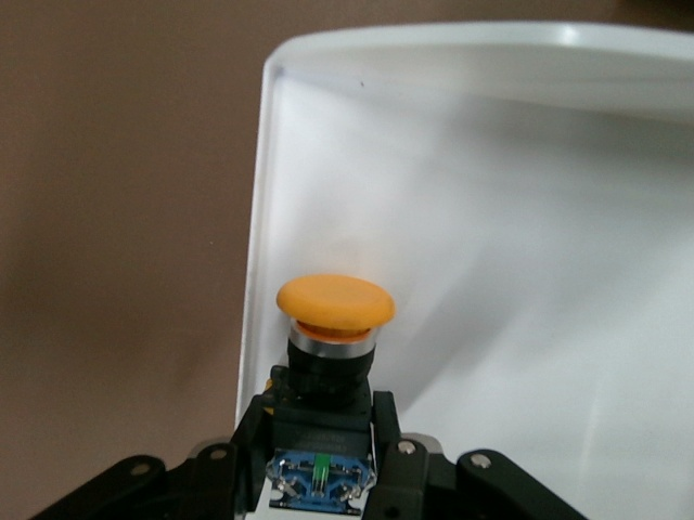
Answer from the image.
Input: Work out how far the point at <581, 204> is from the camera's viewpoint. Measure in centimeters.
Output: About 16.4 cm.
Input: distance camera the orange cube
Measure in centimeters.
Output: Orange cube not found.
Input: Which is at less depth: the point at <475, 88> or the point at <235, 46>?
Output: The point at <475, 88>.
